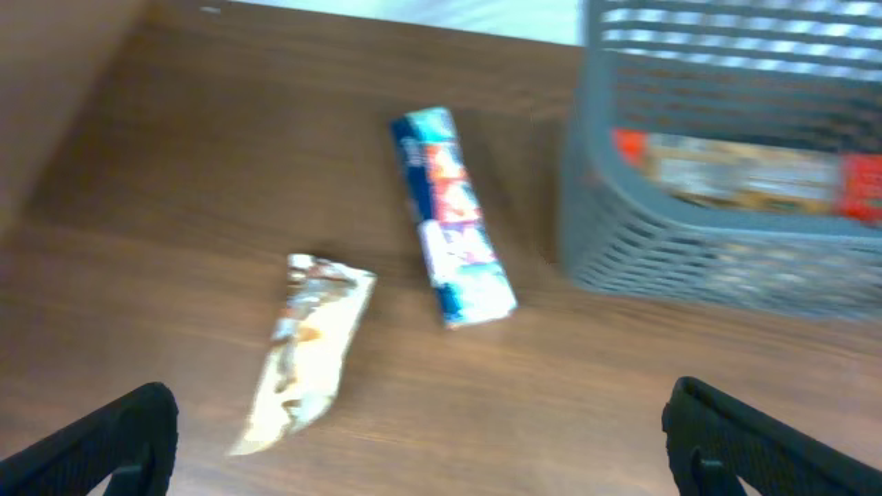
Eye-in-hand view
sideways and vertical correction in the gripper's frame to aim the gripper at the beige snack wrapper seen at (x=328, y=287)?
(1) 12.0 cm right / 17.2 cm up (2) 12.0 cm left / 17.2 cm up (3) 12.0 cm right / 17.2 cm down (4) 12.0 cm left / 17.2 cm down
4
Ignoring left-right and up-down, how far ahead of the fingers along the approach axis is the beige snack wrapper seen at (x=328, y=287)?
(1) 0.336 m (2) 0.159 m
1
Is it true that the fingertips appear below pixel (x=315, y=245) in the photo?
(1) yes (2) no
1
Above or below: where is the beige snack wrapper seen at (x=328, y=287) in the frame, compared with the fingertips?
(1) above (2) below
1
